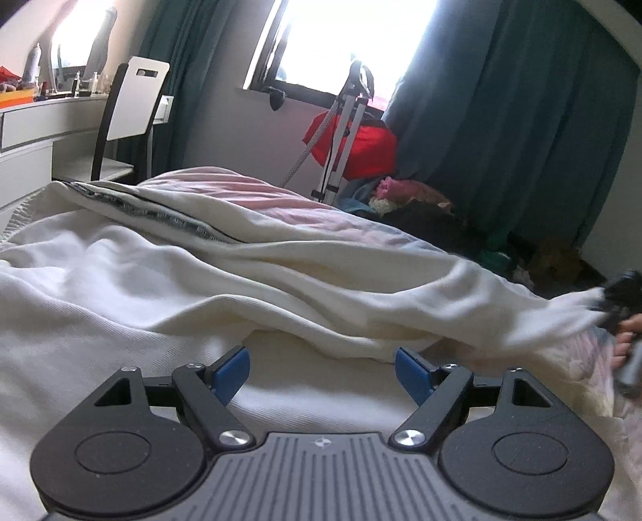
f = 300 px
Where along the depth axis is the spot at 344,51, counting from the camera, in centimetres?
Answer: Approximately 141.5cm.
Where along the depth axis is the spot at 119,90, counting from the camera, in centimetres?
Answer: Approximately 78.9cm.
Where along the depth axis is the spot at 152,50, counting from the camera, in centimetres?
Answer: Approximately 127.4cm.
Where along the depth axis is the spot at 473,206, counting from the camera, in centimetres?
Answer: Approximately 156.0cm.
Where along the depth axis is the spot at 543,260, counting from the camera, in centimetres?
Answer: Approximately 150.9cm.
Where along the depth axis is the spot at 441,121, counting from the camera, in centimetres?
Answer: Approximately 134.7cm.
